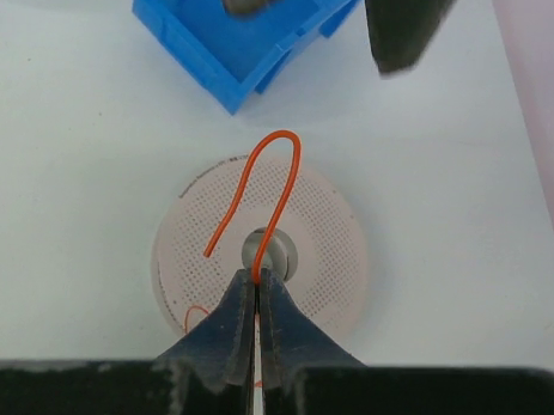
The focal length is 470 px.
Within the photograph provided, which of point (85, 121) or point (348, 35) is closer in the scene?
point (85, 121)

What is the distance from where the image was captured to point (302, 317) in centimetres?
9.9

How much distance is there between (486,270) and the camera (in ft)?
1.960

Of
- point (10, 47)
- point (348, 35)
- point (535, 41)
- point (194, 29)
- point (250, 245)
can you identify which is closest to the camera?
point (250, 245)

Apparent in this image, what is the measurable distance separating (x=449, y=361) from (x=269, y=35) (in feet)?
1.442

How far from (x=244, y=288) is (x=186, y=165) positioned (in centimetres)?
38.2

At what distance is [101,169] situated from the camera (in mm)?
454

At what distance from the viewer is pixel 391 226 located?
0.562m

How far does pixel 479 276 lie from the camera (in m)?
0.590

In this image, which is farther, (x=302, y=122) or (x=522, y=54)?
(x=522, y=54)

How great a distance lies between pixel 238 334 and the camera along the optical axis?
3.56 inches

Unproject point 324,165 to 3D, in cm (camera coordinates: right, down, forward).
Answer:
(5.5, -4.8, 55.1)

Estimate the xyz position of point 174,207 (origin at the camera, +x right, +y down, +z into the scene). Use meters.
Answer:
(-0.088, 0.000, 0.398)

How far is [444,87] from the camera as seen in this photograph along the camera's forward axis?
2.175 feet

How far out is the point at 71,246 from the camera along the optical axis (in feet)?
1.386

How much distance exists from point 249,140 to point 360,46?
0.731 ft

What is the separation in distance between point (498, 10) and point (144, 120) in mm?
597

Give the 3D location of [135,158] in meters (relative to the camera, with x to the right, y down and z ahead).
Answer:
(-0.143, -0.049, 0.469)

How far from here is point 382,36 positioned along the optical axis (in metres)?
0.157

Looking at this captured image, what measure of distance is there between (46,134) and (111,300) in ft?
0.567

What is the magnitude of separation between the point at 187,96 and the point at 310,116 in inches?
5.81

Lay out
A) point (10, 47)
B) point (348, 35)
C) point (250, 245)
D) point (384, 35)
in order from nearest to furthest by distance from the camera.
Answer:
point (384, 35)
point (250, 245)
point (10, 47)
point (348, 35)

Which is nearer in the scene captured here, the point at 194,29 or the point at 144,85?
the point at 144,85
